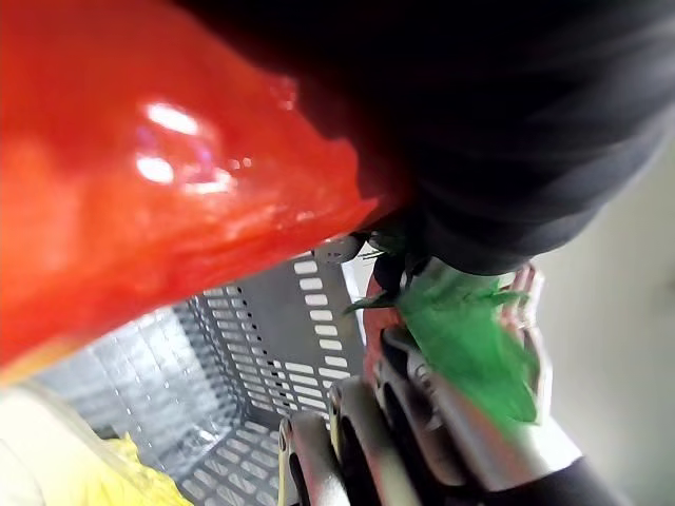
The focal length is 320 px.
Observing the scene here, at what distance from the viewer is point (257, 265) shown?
8.5 cm

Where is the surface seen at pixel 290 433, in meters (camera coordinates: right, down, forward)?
(-0.018, 0.053, 0.100)

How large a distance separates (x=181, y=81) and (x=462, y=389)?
0.088 m

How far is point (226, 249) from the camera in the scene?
7.6 cm

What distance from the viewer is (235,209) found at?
0.073 meters

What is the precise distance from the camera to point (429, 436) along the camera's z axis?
0.081m

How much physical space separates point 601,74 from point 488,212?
2.7cm

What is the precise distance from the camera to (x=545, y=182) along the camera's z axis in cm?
5.5

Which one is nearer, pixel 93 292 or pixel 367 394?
pixel 93 292

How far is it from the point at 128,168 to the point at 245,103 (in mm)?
26

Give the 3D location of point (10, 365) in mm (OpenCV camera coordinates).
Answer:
(-69, 21, 65)

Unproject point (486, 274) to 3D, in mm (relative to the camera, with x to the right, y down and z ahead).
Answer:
(32, 2, 72)

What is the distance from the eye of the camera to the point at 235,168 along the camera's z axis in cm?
6.9

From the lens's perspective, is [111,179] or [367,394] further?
[367,394]

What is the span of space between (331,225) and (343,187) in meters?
0.011

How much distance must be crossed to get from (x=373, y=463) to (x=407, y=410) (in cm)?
1.9

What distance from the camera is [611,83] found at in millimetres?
52

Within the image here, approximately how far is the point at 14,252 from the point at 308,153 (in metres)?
0.055

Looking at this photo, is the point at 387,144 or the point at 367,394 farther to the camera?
the point at 367,394

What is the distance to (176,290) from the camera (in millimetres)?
77

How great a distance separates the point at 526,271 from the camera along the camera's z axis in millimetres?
74
